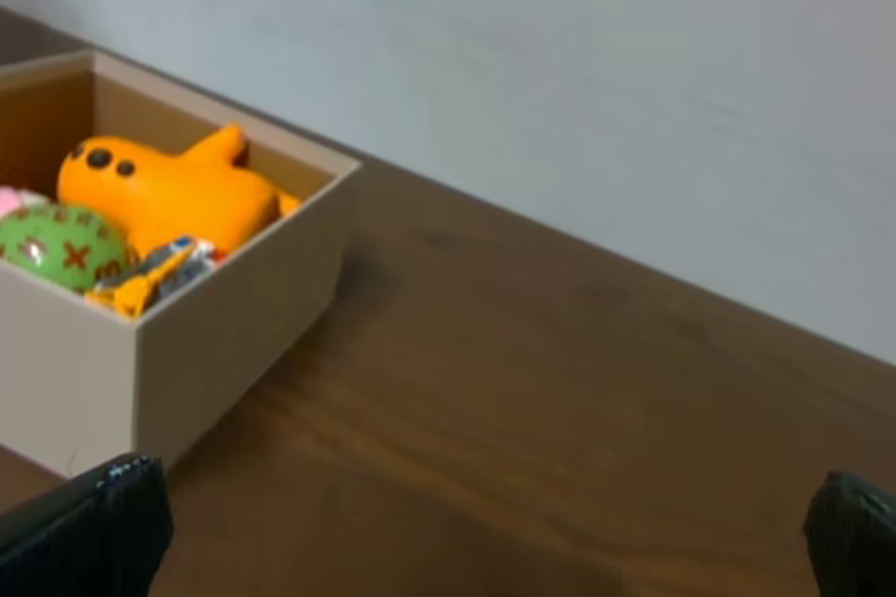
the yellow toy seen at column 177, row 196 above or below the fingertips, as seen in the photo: above
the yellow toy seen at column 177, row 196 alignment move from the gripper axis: left by 0.163 m; down by 0.043 m
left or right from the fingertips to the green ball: left
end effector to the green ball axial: 0.201 m
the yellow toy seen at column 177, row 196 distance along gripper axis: 0.270 m
